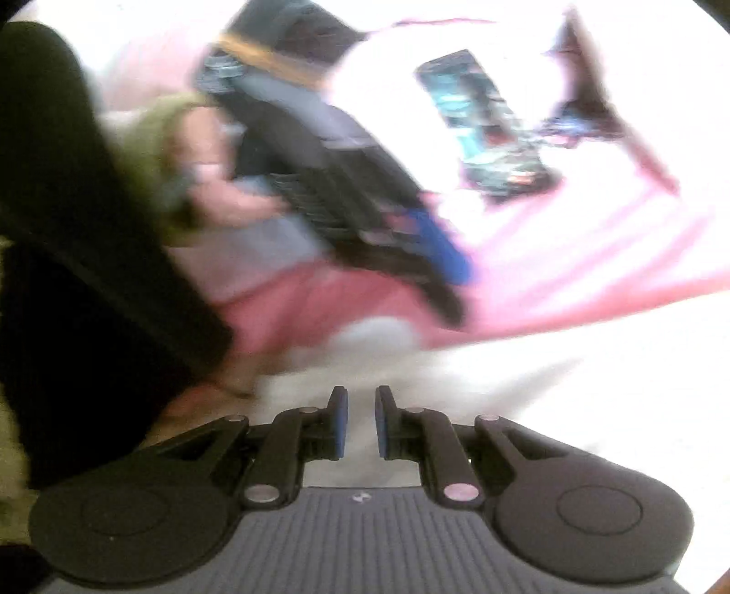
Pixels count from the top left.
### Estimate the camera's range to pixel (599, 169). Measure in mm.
approximately 209mm

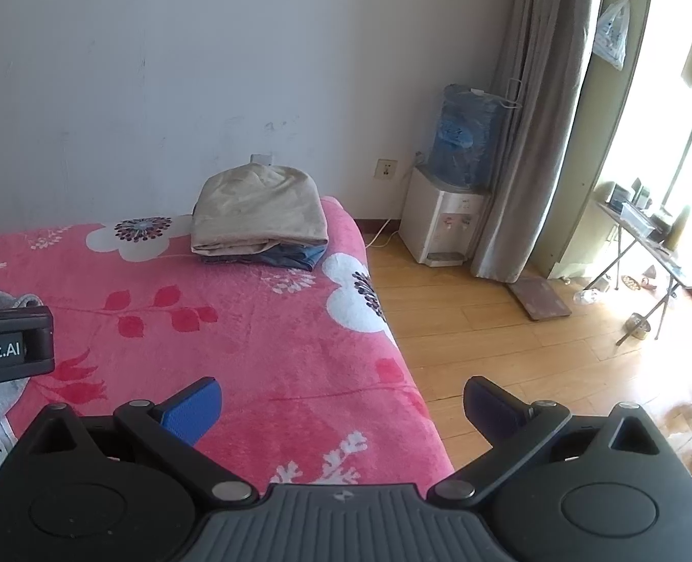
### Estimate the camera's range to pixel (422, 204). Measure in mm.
approximately 1567mm

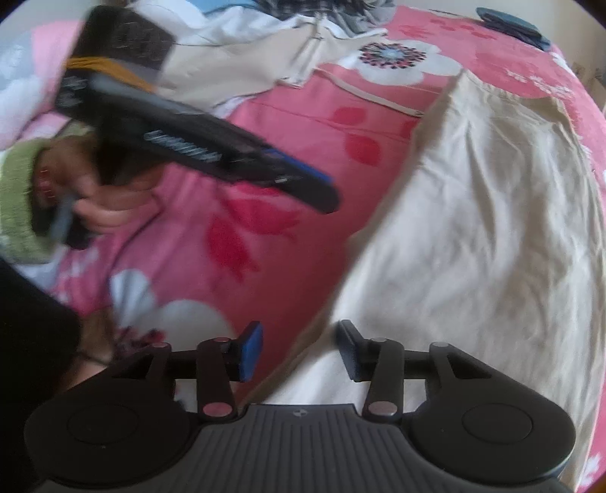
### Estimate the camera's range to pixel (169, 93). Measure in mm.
approximately 334mm

